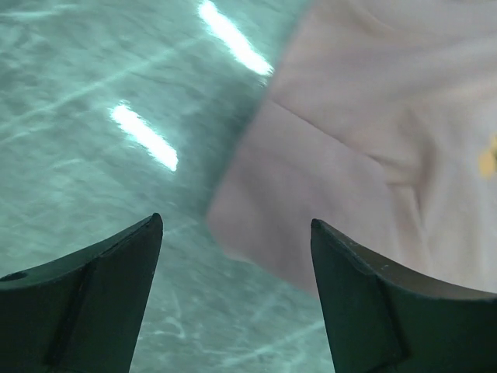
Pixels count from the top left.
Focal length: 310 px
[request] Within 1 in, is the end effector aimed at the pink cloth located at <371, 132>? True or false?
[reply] False.
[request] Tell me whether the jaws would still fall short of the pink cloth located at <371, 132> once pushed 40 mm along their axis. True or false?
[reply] True.
